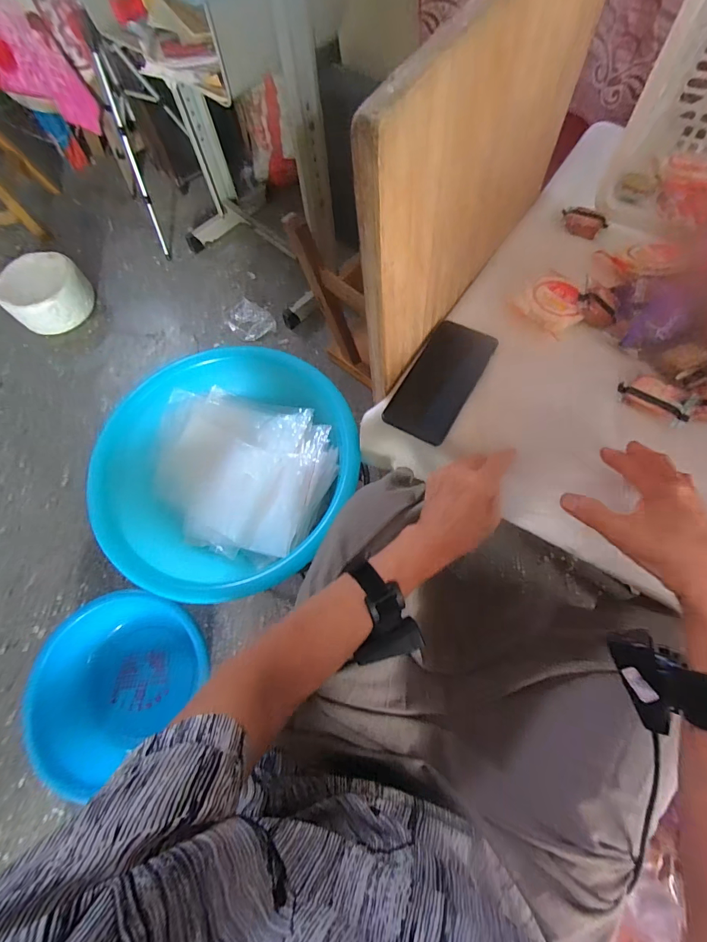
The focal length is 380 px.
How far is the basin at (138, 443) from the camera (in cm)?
58.0
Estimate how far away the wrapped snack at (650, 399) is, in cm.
42.4
